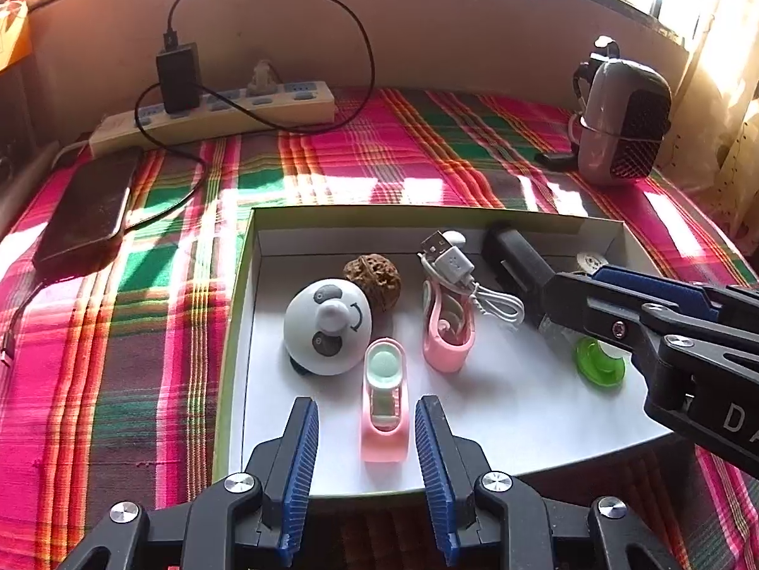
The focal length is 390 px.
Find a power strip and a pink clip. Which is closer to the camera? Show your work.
Power strip: at (300, 103), depth ~ 33.2 cm
Pink clip: at (384, 391), depth ~ 14.5 cm
Comparison: 14.5 < 33.2
Closer: pink clip
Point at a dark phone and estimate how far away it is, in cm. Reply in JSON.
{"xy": [82, 237], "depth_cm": 21.0}
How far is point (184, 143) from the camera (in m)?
0.33
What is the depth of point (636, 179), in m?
0.32
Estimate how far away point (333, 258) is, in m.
0.22
